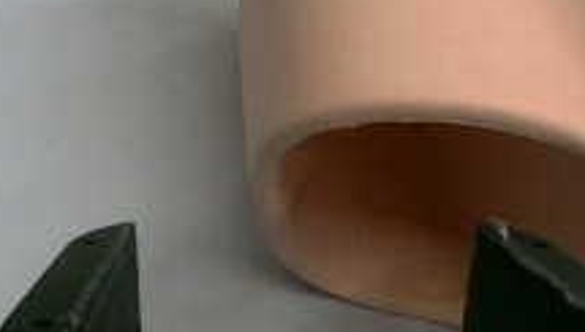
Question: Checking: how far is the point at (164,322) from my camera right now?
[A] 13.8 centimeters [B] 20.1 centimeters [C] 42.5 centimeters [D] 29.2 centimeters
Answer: [A] 13.8 centimeters

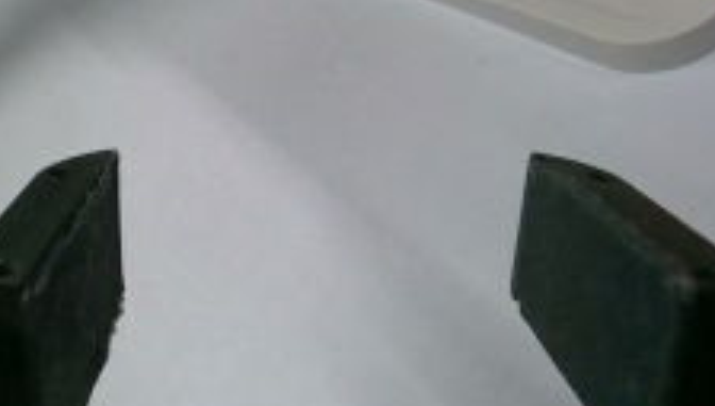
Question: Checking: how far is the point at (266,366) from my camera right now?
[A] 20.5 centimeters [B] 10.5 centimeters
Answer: [A] 20.5 centimeters

